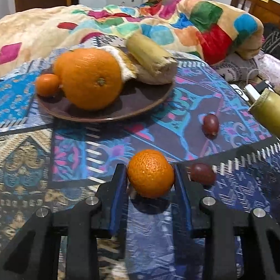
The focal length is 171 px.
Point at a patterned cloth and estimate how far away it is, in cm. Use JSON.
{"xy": [12, 147], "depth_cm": 14.6}
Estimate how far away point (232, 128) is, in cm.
20.0
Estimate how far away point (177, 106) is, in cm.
21.7
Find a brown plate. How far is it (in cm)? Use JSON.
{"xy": [140, 102], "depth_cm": 19.9}
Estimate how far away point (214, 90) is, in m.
0.252
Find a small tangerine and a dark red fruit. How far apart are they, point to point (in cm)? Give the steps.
Small tangerine: at (151, 173), depth ~ 10.6 cm
Dark red fruit: at (203, 173), depth ~ 14.1 cm
Offset across the image ~ 4.8 cm
Depth offset = 14.1 - 10.6 = 3.5 cm
Straight-line distance = sqrt(offset across the image**2 + depth offset**2) = sqrt(4.8**2 + 3.5**2) = 5.9 cm
